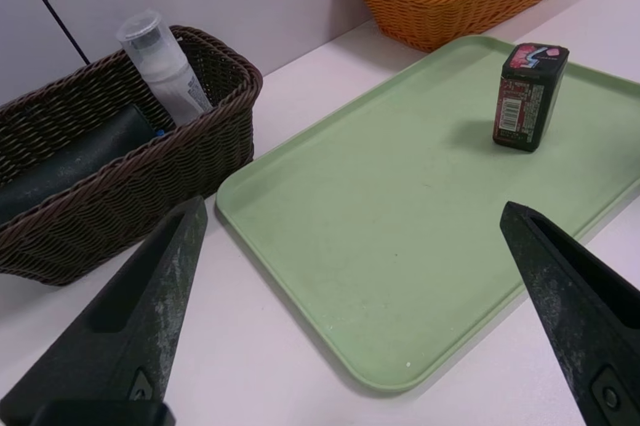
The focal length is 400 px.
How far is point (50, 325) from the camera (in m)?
0.349
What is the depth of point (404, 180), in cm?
37.2
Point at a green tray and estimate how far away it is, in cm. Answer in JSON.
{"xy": [362, 209], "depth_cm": 35.9}
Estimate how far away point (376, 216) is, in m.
0.352
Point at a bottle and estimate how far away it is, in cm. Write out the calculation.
Position in the image: (148, 42)
Edges: (144, 80), (184, 54)
Size in the image = √((184 − 144)² + (80 − 54)²) = 48 px
Actual size ≈ 3.9 cm
Distance = focal length × actual size / size in the image = 400 × 3.9 / 48 = 32.5 cm
